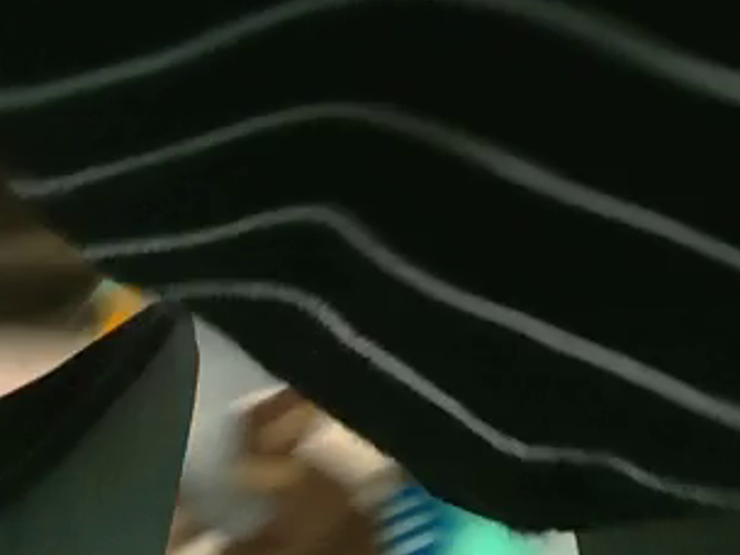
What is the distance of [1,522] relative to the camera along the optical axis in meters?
0.075

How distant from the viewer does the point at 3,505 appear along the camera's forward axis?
0.252ft

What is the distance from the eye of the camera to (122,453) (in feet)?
0.356

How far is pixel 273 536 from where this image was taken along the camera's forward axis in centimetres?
29.3

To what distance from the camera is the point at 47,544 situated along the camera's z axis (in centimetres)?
8.6

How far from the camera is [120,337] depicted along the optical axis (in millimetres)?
125

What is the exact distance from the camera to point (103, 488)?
0.101 m

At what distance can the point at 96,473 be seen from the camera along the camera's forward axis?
0.325 ft
